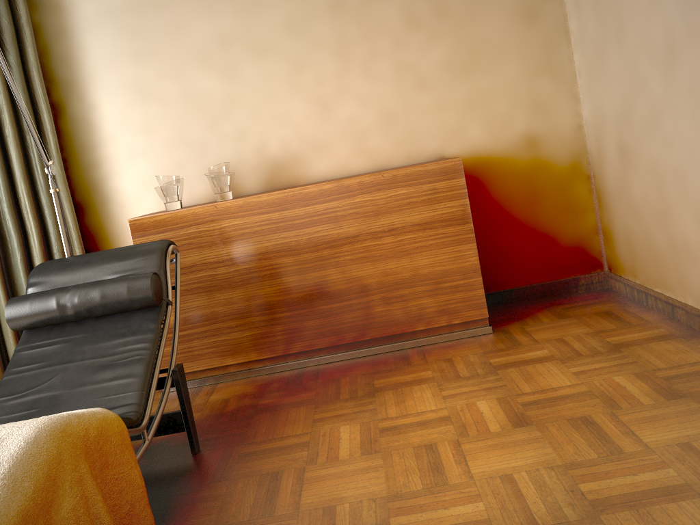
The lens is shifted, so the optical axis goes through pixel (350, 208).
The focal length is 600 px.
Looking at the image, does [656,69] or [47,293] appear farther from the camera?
[656,69]

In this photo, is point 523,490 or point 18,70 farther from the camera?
point 18,70

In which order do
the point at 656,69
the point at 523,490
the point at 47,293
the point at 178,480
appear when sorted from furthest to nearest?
the point at 656,69, the point at 47,293, the point at 178,480, the point at 523,490

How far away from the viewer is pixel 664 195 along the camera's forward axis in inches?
105

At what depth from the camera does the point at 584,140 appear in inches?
134

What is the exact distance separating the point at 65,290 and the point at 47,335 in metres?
0.19

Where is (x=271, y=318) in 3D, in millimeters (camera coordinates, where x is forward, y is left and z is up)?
(3016, 394, -553)

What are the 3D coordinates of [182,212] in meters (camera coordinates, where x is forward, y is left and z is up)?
(2.98, 0.83, -0.02)

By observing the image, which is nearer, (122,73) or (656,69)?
(656,69)

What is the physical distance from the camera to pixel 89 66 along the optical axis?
3354 mm

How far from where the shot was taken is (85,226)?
3421 mm

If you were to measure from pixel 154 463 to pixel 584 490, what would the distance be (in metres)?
1.52

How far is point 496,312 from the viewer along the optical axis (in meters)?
3.37

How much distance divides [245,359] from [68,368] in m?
1.03

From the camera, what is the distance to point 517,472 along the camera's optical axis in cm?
176

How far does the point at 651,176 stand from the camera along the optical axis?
2744mm

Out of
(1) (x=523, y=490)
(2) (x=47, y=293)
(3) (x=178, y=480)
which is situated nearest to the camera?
(1) (x=523, y=490)

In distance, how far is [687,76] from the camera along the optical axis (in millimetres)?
2323

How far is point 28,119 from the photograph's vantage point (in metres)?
2.56

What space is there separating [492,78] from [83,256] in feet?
7.48

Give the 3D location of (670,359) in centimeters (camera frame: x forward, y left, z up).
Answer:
(233, -124, -59)

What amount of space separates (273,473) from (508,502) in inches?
31.4

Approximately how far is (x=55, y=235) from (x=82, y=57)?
1005 millimetres
